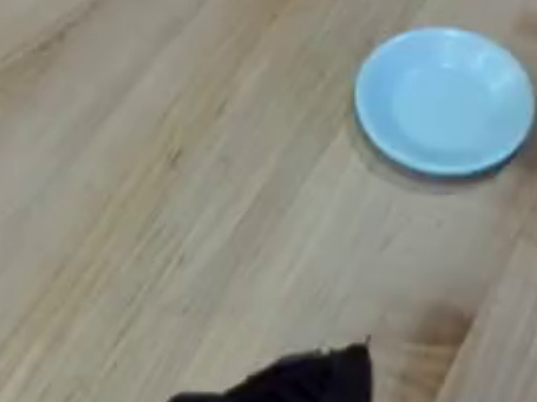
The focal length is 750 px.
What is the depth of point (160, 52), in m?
0.35
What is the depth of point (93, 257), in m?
0.30
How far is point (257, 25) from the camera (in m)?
0.35
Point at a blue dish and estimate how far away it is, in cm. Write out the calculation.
Location: (445, 89)
Opposite edges: (355, 102), (533, 102)
Span in pixels = 533 - 355 = 178 px
Physical span ≈ 7.9 cm
Depth = focal length × physical span / span in pixels = 750 × 7.9 / 178 = 33.3 cm
